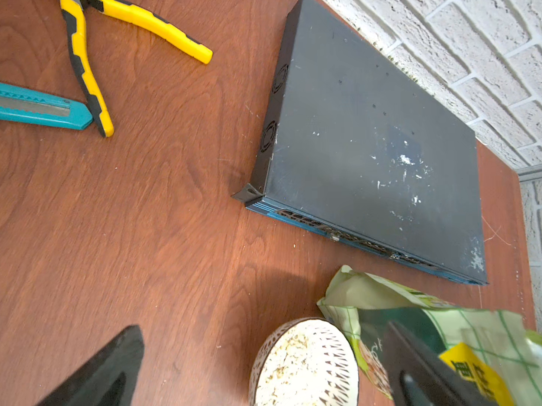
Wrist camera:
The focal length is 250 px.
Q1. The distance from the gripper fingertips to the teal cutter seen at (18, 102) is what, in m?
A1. 0.254 m

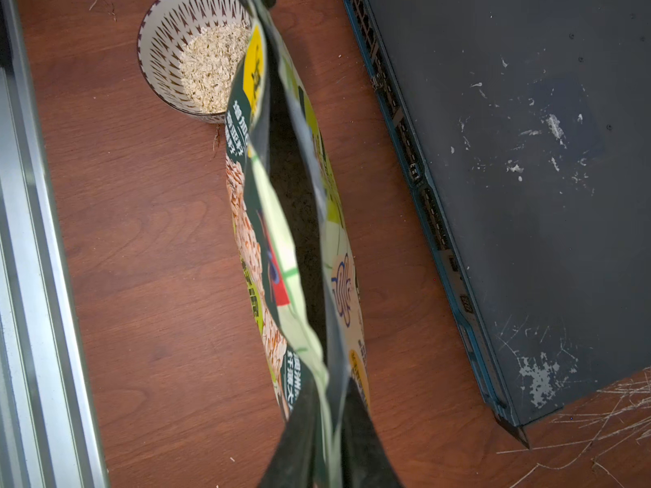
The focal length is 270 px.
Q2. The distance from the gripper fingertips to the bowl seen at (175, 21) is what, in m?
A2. 0.309 m

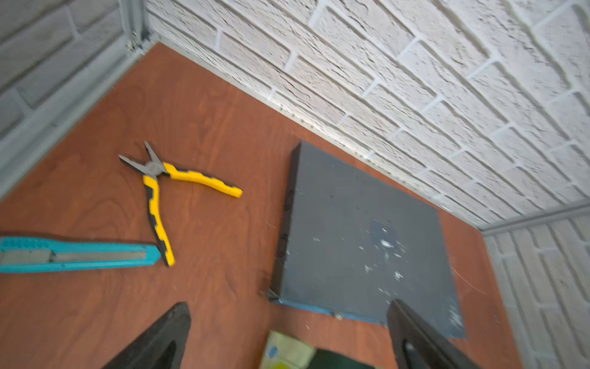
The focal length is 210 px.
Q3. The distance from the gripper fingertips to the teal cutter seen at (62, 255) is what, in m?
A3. 0.292 m

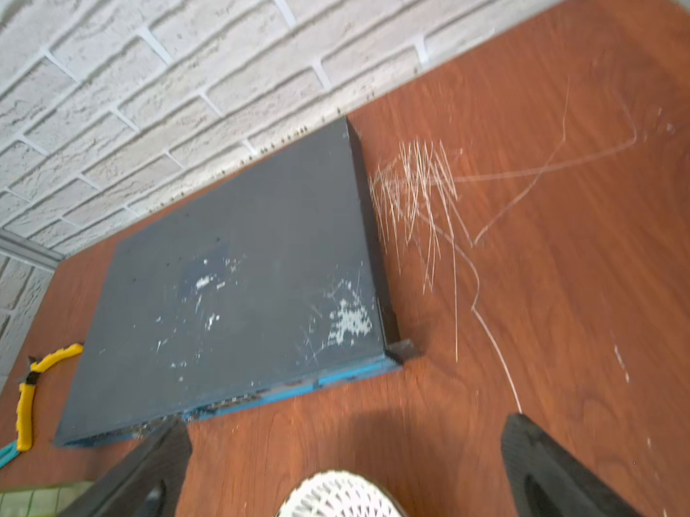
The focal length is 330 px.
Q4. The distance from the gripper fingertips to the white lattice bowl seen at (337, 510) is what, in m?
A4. 0.192 m

